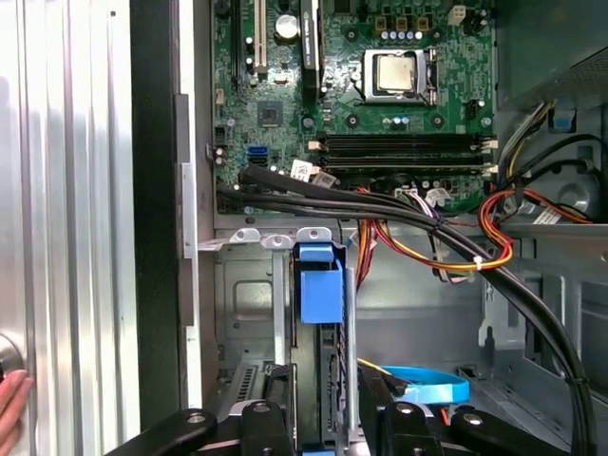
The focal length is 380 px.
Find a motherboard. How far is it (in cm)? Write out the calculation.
Pixel: (343, 94)
Edges: (214, 105), (492, 105)
Size in the image = 492 - 214 = 278 px
Real size: about 24.3 cm
Depth = focal length * real size / size in the image = 380 * 24.3 / 278 = 33.2 cm
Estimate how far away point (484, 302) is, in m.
0.290
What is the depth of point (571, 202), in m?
0.342
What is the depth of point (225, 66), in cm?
32.0
